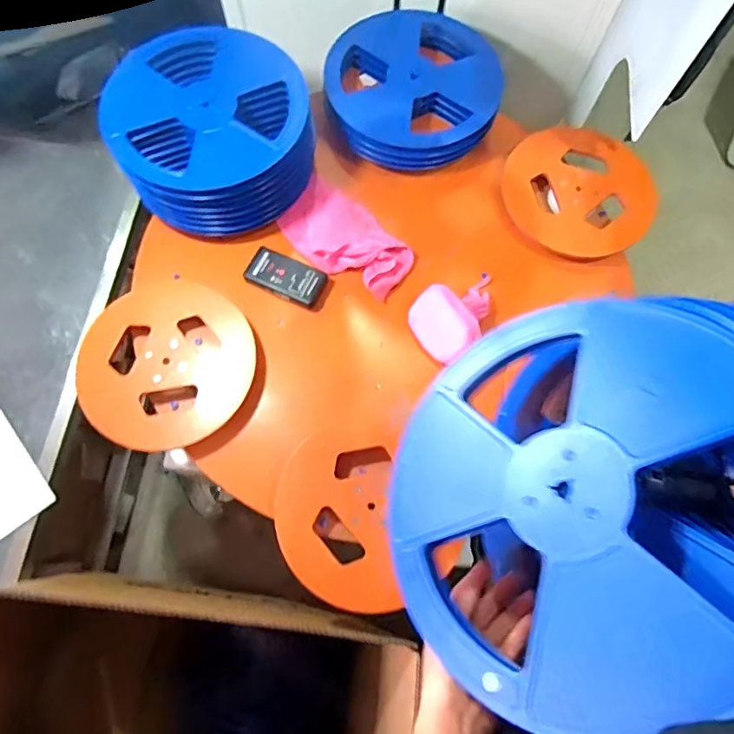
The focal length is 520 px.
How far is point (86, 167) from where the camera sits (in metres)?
1.003

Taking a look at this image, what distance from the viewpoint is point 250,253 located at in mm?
889

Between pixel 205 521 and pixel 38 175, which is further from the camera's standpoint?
pixel 205 521

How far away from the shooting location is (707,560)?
36.4 centimetres

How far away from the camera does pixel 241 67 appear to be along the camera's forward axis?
0.834m

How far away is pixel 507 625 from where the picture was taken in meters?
0.484

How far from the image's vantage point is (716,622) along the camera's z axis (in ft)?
1.053

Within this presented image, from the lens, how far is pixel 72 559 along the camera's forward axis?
1083 millimetres

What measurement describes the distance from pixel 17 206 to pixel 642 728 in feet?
3.820

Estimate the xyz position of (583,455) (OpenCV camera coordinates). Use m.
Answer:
(0.169, 0.069, 0.407)

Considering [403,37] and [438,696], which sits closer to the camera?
[438,696]

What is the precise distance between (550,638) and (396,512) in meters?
0.166

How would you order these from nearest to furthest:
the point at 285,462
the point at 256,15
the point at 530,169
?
1. the point at 285,462
2. the point at 530,169
3. the point at 256,15

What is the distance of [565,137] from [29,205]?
999 mm

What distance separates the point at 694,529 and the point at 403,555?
9.00 inches

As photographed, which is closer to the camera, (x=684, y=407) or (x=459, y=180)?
(x=684, y=407)

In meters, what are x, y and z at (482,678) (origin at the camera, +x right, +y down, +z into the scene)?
(0.086, 0.232, 0.387)

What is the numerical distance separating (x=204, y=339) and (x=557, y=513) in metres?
0.616

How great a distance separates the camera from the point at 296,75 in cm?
83.2

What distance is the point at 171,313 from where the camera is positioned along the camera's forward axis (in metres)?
0.845

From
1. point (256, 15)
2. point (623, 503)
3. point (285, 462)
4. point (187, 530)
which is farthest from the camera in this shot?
point (187, 530)

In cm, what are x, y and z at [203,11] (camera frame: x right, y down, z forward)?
(-46.3, -100.6, 147.4)

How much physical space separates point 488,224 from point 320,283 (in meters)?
0.352
